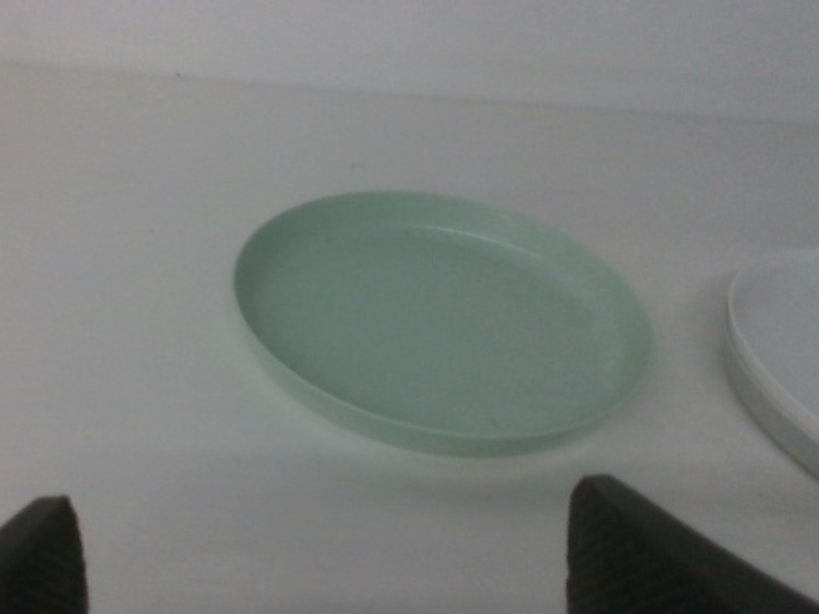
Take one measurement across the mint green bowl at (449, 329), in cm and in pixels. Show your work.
True size ~ 18.1 cm
Edge pixels: (234, 273), (642, 375)
Apparent size = sqrt((642 - 234)**2 + (375 - 273)**2) = 421 px
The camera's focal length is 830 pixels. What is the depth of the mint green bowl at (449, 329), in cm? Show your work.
Distance = focal length * true size / apparent size = 830 * 18.1 / 421 = 35.7 cm
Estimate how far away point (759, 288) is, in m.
0.421
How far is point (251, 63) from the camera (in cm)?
59.5
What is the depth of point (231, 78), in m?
0.602
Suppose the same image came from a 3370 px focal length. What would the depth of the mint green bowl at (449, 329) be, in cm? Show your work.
Distance = focal length * true size / apparent size = 3370 * 18.1 / 421 = 144.9 cm
